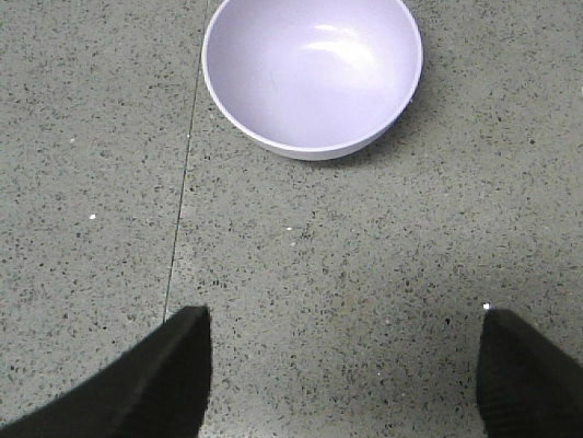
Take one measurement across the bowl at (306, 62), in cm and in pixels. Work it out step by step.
Actual size ~ 13.2 cm
Opposite edges: (202, 62), (421, 62)
Size in the image = 421 - 202 = 219 px
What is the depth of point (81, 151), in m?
0.37
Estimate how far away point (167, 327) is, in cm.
10.2
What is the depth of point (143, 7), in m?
0.41
